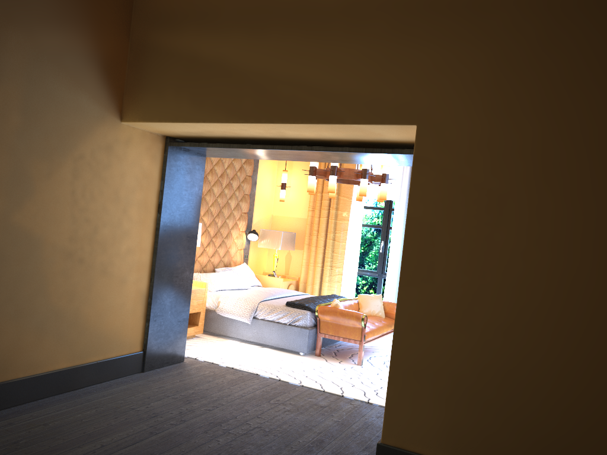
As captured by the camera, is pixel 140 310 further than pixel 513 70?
Yes

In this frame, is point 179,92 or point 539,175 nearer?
point 539,175

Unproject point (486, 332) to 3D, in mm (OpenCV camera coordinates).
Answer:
(1066, 547, 3054)

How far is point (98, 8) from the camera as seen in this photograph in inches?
159

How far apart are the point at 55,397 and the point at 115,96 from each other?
2408 millimetres

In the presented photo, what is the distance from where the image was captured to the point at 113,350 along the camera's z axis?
4.55m

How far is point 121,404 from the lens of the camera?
4.00 meters

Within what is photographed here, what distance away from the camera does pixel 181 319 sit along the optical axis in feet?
17.3

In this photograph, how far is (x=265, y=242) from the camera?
845 centimetres

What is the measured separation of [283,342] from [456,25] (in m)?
4.14

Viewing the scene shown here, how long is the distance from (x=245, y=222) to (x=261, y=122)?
15.0 feet

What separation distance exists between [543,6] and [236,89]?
208cm

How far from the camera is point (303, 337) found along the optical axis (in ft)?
20.1

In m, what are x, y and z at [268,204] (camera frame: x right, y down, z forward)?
(-0.61, -0.58, 9.07)

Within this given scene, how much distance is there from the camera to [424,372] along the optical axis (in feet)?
10.5

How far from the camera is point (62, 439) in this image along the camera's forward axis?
10.8ft

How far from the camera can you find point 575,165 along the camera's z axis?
2.88 m

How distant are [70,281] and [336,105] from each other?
2.43 metres

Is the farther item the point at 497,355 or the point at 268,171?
the point at 268,171

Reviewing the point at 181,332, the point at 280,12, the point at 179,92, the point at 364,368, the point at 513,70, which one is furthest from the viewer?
the point at 364,368

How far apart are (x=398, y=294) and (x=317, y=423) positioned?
1410mm

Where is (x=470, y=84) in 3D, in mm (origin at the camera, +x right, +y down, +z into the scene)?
(999, -923, 3147)

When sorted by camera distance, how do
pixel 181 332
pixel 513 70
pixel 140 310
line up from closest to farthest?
1. pixel 513 70
2. pixel 140 310
3. pixel 181 332
